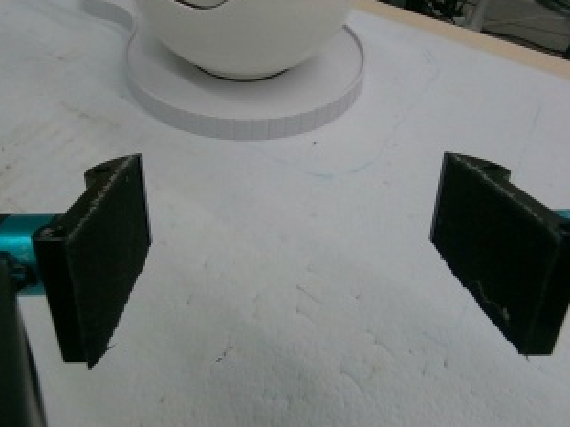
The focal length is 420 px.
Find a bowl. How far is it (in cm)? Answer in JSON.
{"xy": [243, 31], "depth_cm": 21.4}
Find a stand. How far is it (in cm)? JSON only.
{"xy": [255, 98], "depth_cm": 25.2}
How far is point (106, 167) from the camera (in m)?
0.10
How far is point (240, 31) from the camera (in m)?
0.21
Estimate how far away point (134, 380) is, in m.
0.15
